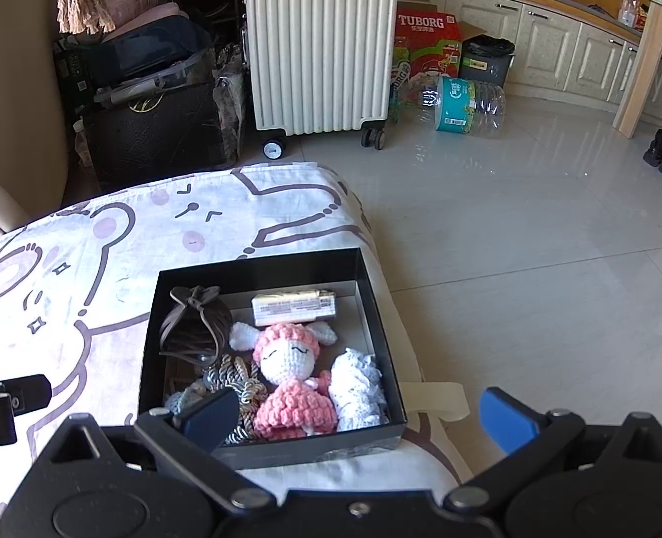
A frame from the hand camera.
Give the pixel coordinates of the small cream packet. Answer in JSON. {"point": [294, 308]}
Estimate the real-world distance between the white suitcase at (x=320, y=46) and the surface at (x=300, y=65). Report lengths in millimeters. Answer in JSON. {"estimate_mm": 67}
please estimate depth for the surface at (x=473, y=328)
Report lengths in millimeters. Answer in JSON. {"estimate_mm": 577}
Give a pixel on a black box, and its distance along the optical axis in millimeters. Answer in JSON. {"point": [370, 301], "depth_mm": 326}
